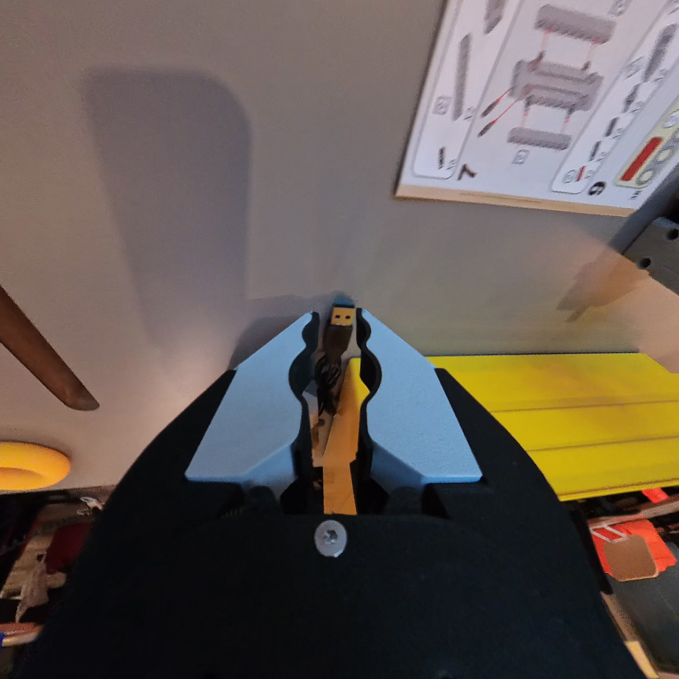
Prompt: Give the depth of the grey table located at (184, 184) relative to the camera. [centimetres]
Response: 10.6 cm.

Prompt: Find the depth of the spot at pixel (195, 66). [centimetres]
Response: Its depth is about 8.4 cm.

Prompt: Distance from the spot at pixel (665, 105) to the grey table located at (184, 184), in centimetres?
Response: 18.4 cm

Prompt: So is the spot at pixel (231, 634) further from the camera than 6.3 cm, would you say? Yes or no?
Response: no

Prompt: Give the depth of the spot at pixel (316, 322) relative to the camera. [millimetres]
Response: That's 129 mm.

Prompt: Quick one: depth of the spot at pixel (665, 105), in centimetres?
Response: It's roughly 10.8 cm from the lens.

